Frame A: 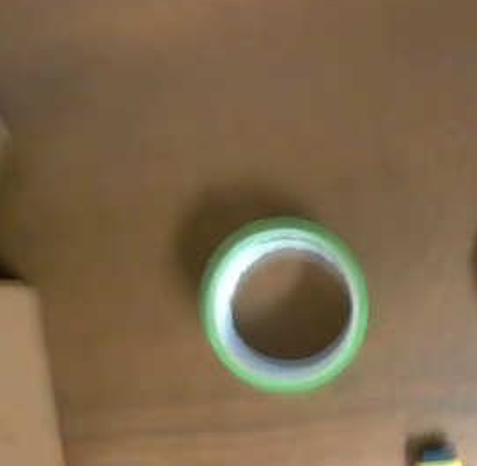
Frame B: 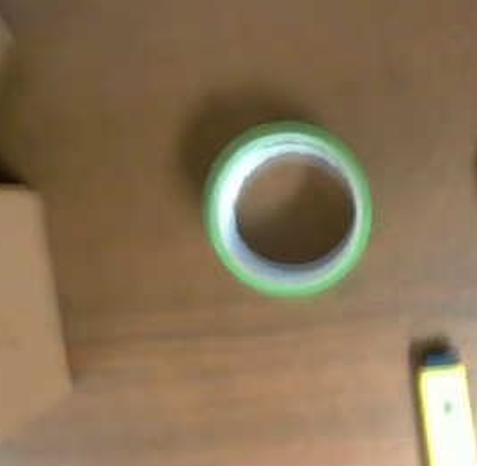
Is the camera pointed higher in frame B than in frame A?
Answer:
no
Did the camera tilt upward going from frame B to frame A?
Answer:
yes
